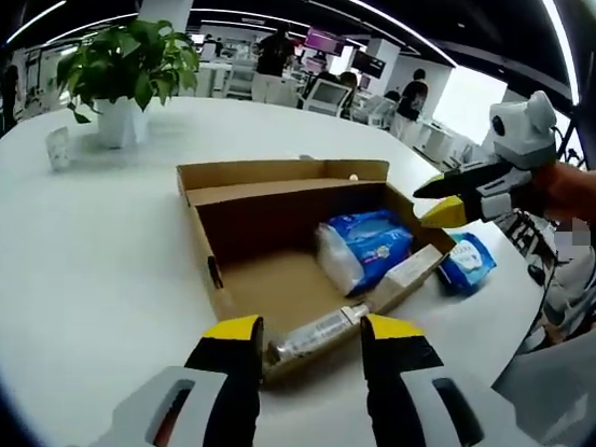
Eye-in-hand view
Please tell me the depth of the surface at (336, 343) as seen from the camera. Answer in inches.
Approximately 7.6 in.

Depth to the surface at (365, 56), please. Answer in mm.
Approximately 2963 mm.

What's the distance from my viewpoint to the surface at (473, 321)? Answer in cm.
Approximately 26.4 cm.

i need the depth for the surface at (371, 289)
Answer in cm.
Approximately 27.6 cm.

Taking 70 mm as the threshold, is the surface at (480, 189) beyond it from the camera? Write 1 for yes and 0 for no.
1

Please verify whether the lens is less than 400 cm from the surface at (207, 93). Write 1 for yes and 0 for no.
1

